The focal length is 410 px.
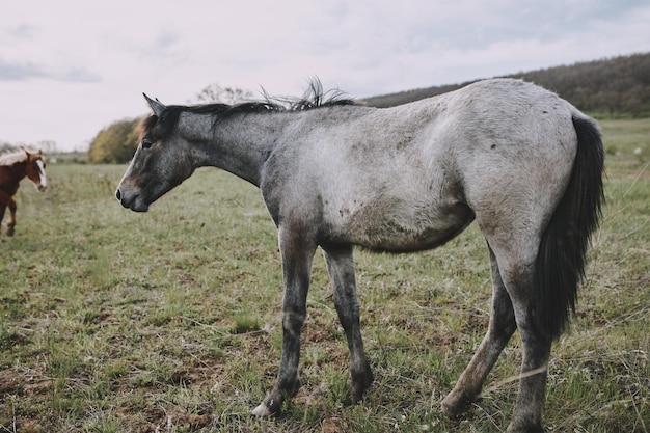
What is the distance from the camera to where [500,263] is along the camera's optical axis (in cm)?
237

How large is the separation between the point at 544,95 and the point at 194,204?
12075mm

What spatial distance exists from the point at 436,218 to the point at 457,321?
219cm

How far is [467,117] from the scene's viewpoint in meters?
2.35

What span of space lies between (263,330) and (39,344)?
2.32m

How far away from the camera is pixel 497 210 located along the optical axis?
226 centimetres

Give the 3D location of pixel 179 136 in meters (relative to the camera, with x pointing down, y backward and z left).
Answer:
(-0.76, -3.87, 1.39)

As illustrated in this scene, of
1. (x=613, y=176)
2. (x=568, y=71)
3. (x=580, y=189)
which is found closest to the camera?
(x=580, y=189)

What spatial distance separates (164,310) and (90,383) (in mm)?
1450

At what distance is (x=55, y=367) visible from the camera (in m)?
3.81

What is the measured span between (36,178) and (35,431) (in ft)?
31.6

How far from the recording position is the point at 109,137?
167 ft

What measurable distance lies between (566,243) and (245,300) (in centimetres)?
398

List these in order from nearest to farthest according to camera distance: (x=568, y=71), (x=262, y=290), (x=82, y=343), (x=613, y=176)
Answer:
1. (x=82, y=343)
2. (x=262, y=290)
3. (x=613, y=176)
4. (x=568, y=71)

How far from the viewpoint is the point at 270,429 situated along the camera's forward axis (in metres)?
2.88

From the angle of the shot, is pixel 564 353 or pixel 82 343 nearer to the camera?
pixel 564 353

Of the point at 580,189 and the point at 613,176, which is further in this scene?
the point at 613,176

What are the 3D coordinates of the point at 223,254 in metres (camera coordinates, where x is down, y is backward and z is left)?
(0.70, -7.43, 1.85)

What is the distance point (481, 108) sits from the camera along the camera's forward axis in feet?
7.71

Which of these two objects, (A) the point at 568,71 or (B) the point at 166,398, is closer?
(B) the point at 166,398

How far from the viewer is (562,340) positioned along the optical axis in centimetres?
371

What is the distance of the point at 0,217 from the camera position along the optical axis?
9422 mm

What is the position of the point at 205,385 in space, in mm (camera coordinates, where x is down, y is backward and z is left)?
(1452, -3484, 1029)
